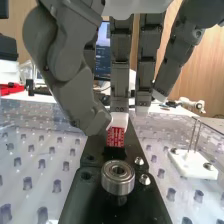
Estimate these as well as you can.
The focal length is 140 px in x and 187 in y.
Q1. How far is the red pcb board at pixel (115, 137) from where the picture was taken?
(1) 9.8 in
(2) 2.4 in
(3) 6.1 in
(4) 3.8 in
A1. (3)

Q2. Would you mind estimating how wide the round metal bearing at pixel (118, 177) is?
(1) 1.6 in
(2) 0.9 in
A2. (2)

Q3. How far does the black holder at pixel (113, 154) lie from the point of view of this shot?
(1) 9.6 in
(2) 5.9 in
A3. (2)

